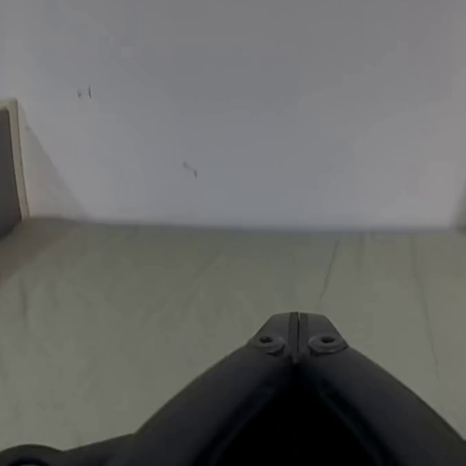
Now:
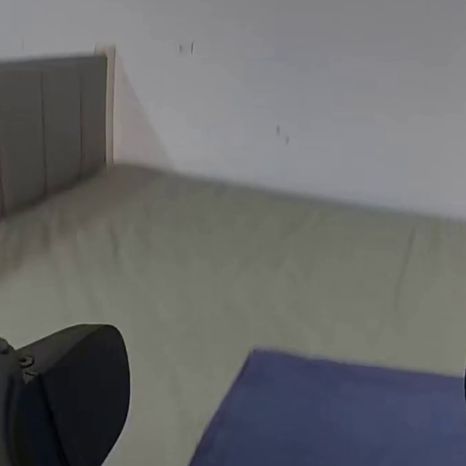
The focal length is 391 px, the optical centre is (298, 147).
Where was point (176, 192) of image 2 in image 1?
[89, 241]
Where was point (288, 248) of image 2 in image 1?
[201, 286]
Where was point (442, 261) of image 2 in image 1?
[366, 277]
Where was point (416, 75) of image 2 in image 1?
[318, 89]
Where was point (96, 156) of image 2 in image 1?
[10, 213]
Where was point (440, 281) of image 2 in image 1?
[364, 299]
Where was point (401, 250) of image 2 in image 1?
[322, 271]
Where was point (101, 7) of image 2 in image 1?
[0, 59]
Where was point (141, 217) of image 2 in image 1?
[53, 271]
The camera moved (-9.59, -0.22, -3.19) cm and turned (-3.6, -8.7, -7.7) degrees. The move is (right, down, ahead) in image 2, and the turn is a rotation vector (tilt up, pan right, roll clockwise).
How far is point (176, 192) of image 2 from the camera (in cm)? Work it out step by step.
Match in image 1: (89, 241)
Lens distortion: too large to triangulate
Depth ≈ 106.1 cm
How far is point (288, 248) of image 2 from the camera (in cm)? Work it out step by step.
Match in image 1: (201, 286)
Lens distortion: too large to triangulate
Depth ≈ 84.2 cm
